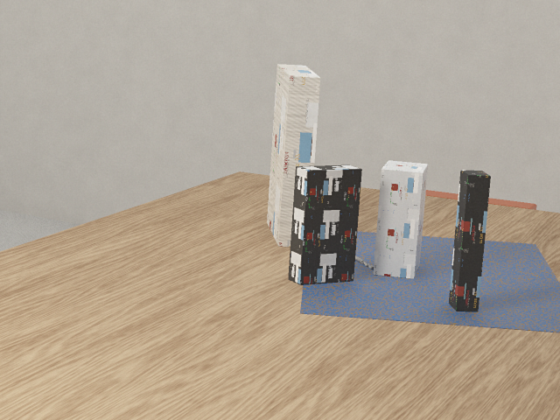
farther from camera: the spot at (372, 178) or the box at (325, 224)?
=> the spot at (372, 178)
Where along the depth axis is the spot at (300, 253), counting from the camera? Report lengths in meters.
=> ~2.23 m
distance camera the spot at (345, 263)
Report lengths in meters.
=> ~2.27 m
